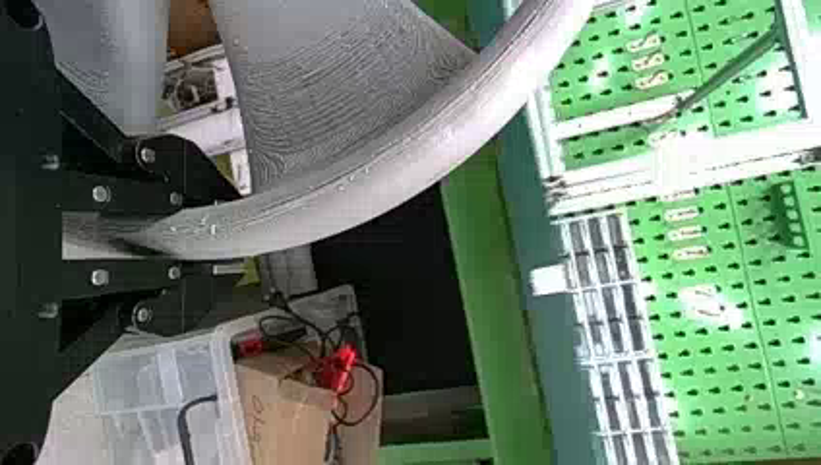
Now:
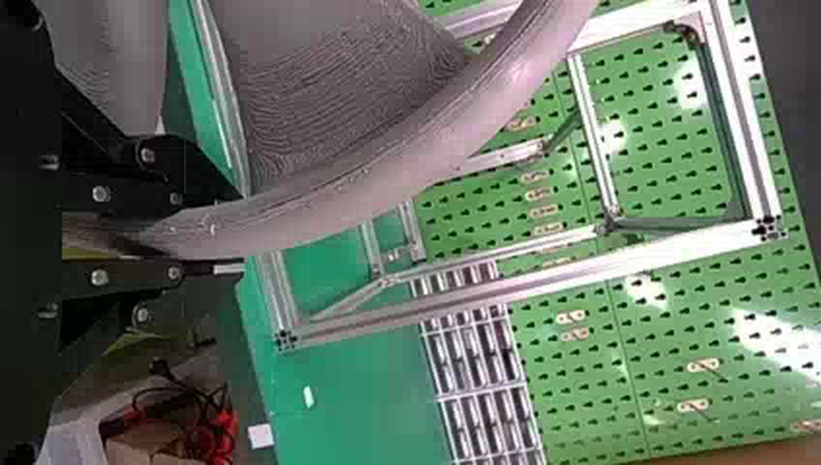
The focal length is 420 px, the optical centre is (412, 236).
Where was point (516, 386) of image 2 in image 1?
[642, 358]
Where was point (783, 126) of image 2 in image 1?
out of view
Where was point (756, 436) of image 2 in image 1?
out of view
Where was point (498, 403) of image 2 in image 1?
[624, 375]
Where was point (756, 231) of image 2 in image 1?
out of view
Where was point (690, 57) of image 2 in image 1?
out of view
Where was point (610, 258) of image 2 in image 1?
out of view
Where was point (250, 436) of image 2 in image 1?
[536, 281]
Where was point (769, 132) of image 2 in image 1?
out of view
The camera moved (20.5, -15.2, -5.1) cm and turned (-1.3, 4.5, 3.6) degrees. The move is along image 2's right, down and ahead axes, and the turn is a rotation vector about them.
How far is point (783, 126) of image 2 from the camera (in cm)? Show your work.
Match in image 1: out of view, so can't triangulate
Depth by eye ≈ 108.3 cm
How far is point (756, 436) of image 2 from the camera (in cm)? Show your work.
Match in image 1: out of view, so can't triangulate
Depth by eye ≈ 109.1 cm
